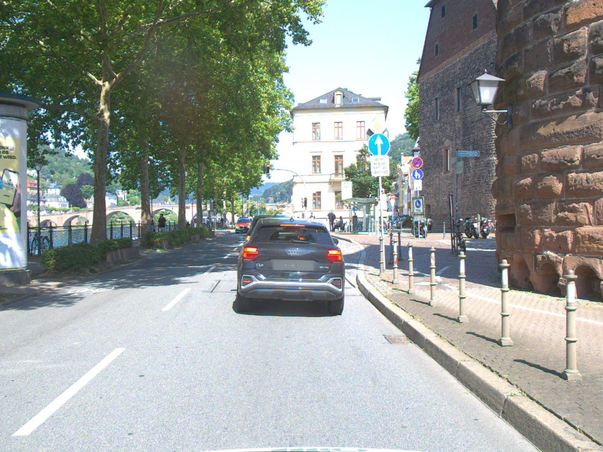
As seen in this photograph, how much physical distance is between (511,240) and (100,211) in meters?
16.5

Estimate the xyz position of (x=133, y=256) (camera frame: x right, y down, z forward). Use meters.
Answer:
(-6.78, 1.18, 24.44)

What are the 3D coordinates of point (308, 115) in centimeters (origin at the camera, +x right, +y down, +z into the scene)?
(82, -1278, 7355)

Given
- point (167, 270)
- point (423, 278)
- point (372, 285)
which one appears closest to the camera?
point (372, 285)

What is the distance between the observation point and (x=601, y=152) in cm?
936

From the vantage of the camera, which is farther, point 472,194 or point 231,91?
point 472,194

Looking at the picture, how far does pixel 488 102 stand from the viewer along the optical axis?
11.2 meters

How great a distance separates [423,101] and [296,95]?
44.1 feet

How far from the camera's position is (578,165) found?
32.0 ft

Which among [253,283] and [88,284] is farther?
[88,284]

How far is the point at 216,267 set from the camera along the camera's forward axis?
59.5 ft

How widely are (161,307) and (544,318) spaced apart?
6.13m

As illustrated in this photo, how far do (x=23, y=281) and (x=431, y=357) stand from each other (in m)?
11.0

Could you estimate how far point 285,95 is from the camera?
53594 millimetres

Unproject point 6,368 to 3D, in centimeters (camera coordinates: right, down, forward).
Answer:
(-322, 148, 659)

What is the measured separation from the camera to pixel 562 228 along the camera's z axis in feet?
33.0

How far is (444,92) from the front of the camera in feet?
177

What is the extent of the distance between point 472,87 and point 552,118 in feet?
5.63

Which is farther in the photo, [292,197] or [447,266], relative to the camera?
[292,197]

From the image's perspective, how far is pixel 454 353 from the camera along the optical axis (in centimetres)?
659

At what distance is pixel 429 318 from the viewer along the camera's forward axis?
338 inches

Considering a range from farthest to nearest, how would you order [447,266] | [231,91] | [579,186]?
[231,91] → [447,266] → [579,186]

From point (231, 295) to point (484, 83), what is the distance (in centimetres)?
613
